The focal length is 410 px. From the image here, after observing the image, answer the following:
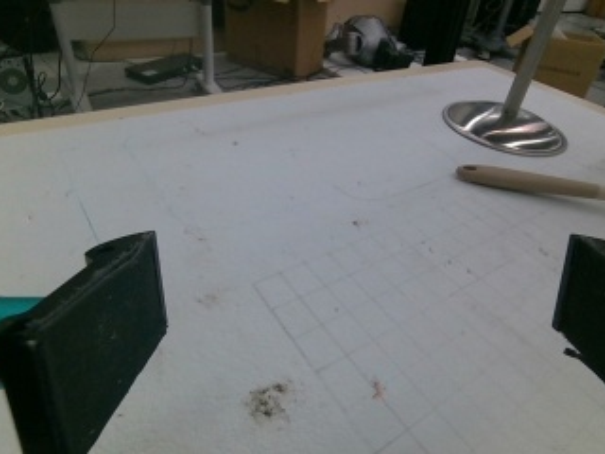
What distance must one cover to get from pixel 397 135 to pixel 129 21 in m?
1.720

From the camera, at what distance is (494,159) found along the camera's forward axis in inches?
16.75

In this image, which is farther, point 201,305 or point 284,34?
point 284,34

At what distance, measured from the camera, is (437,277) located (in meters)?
0.278

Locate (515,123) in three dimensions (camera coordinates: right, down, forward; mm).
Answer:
(257, -124, 483)

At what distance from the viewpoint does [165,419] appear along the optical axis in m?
0.190

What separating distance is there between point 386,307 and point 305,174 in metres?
0.158

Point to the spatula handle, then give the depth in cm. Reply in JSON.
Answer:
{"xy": [570, 188], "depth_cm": 36.1}

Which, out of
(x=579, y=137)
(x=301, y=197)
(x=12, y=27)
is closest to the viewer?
(x=301, y=197)

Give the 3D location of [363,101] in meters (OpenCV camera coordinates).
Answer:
(0.078, -0.160, 0.519)

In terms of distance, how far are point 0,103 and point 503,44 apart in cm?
327.2

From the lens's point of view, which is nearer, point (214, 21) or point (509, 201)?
point (509, 201)

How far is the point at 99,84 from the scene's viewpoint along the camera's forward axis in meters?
2.096

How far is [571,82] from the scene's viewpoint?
2374 millimetres

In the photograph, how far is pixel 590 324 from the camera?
0.265 feet

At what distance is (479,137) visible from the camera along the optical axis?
45.5 centimetres

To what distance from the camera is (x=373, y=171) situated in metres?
0.382

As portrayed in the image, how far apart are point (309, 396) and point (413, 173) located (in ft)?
0.817
